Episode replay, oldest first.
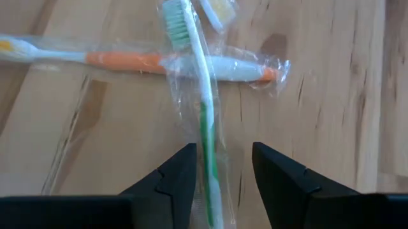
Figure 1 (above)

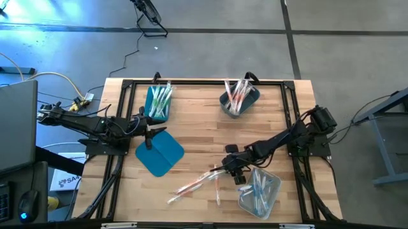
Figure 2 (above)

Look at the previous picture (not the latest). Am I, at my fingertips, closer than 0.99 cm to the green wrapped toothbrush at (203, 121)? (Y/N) N.
